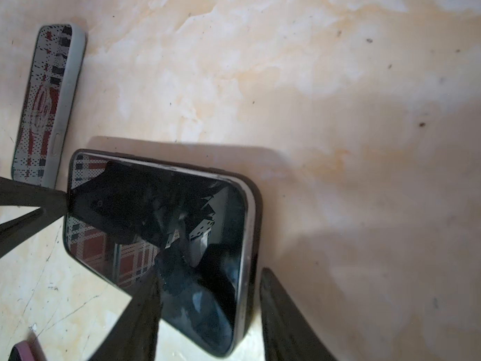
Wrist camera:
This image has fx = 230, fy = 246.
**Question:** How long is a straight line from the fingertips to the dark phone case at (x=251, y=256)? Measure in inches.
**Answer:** It's 0.9 inches.

